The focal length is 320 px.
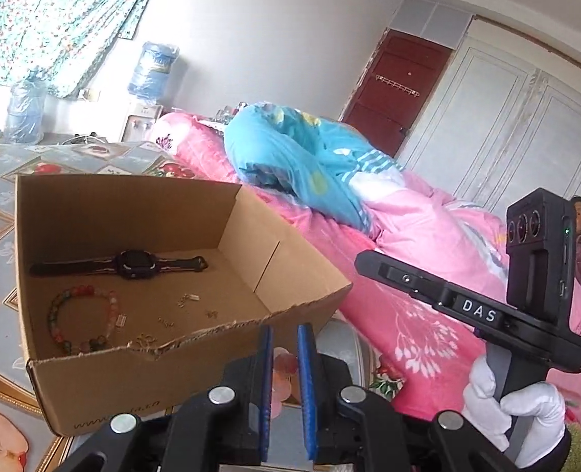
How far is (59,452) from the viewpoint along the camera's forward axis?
0.141 metres

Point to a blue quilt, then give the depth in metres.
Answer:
(306,156), 0.666 metres

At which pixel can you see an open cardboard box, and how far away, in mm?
(179,202), 377 mm

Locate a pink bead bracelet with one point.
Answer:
[283, 368]

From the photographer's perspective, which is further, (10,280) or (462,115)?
(462,115)

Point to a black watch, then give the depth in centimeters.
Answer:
(135, 264), 33.5 centimeters

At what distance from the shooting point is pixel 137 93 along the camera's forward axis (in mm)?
1704

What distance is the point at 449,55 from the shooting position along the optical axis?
236.6cm

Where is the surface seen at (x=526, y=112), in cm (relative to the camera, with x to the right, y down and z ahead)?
(198.3, -108.3, 195.5)

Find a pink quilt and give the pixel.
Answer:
[444,237]

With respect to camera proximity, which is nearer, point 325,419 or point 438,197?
point 325,419

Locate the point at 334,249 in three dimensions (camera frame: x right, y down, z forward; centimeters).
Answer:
(8.3, 2.5, 58.9)

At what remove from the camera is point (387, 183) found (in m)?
0.750

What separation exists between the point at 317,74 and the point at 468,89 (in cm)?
140.6

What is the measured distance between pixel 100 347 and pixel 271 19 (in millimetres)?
2540

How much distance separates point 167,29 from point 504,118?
2.685 meters

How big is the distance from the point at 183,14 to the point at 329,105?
1.739 metres

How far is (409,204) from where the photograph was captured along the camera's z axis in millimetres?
688

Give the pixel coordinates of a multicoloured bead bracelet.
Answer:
(84, 320)

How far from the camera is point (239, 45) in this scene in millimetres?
2046

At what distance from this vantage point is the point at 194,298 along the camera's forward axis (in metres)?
0.357

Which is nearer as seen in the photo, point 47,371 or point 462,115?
point 47,371

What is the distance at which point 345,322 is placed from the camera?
1.390 ft
